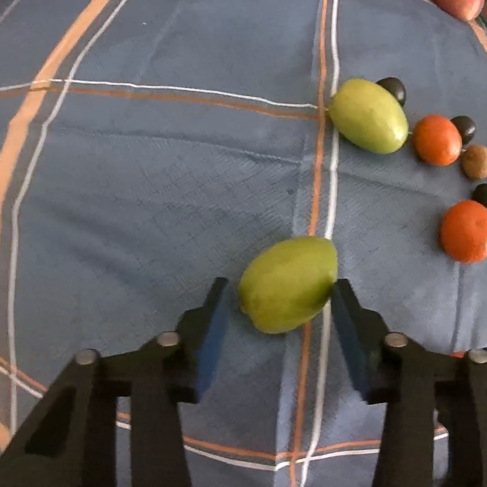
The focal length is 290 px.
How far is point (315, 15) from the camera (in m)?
0.20
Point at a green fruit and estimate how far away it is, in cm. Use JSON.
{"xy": [288, 282], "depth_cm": 11.4}
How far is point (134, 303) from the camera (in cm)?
12.7
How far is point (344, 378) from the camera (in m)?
0.13
